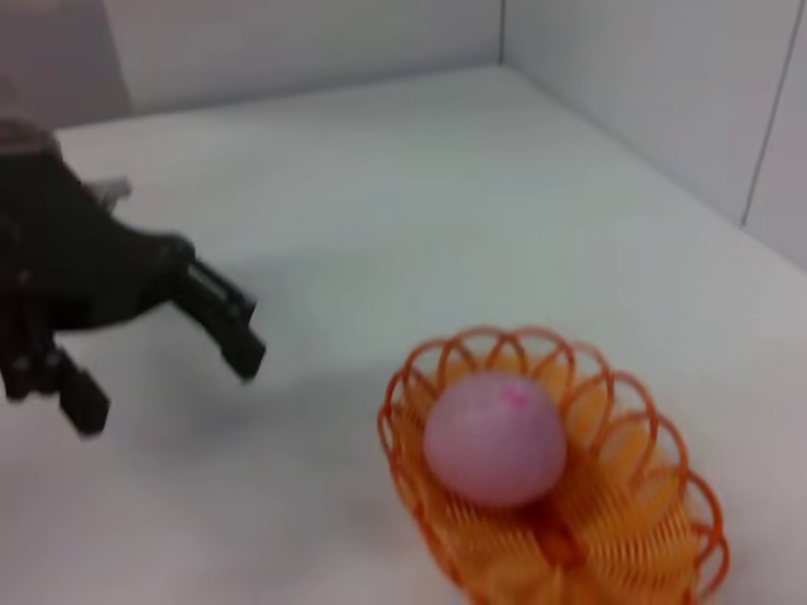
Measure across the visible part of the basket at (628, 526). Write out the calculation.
Physical span ≈ 13.4 cm
Opposite edges: (390, 466), (689, 466)
Span in pixels = 689 - 390 = 299 px
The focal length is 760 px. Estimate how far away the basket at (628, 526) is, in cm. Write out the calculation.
Distance from the camera = focal length × physical span / span in pixels = 760 × 13.4 / 299 = 34.1 cm
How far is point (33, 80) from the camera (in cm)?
77.9
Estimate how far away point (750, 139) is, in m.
0.529
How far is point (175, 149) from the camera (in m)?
0.698
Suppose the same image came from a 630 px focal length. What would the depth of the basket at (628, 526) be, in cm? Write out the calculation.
Distance from the camera = focal length × physical span / span in pixels = 630 × 13.4 / 299 = 28.2 cm
